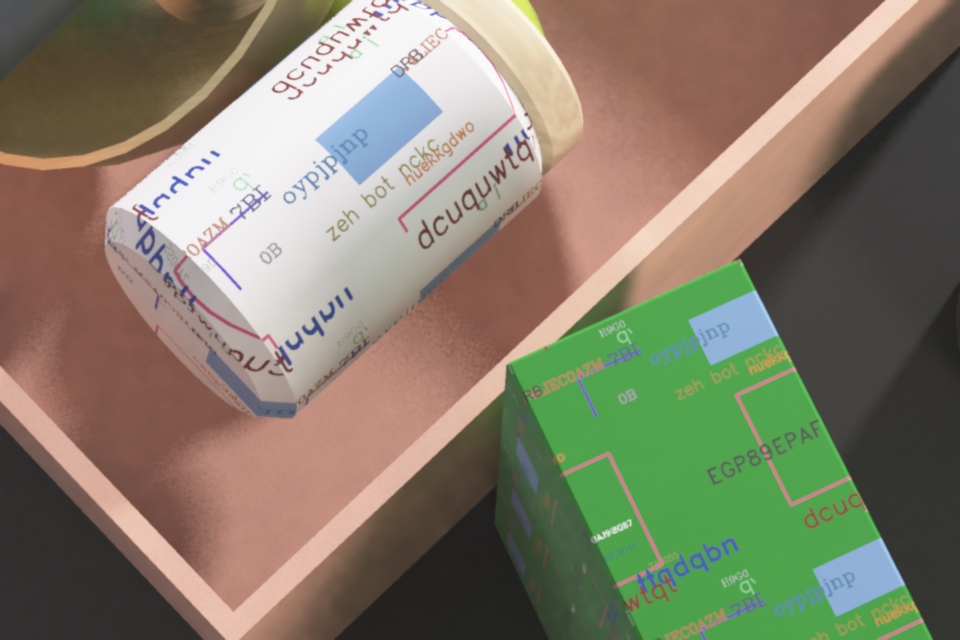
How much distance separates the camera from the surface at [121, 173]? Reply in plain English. 82.4 centimeters.
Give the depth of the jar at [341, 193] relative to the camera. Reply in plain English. Maybe 67.6 centimeters.
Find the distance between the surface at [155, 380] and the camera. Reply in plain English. The surface at [155, 380] sits about 80.8 centimeters away.
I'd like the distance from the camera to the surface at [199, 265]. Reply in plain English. That's 66.5 centimeters.
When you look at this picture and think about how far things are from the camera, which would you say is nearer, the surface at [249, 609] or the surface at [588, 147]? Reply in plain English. That would be the surface at [249, 609].
